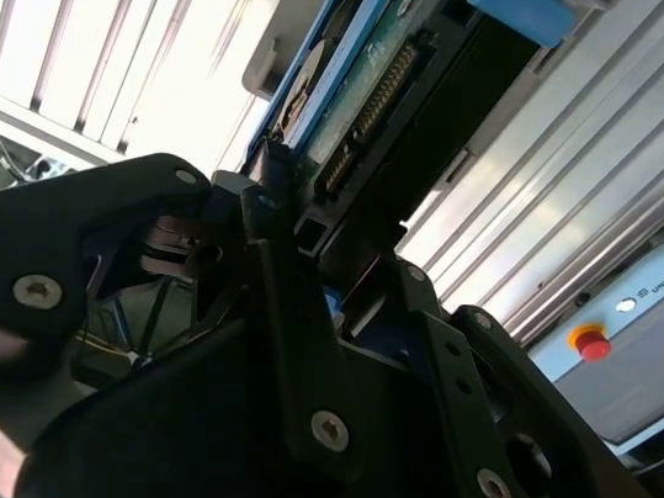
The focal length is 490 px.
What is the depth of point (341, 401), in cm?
7.1
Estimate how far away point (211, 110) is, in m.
0.422
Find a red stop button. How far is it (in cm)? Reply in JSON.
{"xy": [593, 345], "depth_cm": 47.4}
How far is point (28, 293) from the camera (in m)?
0.067
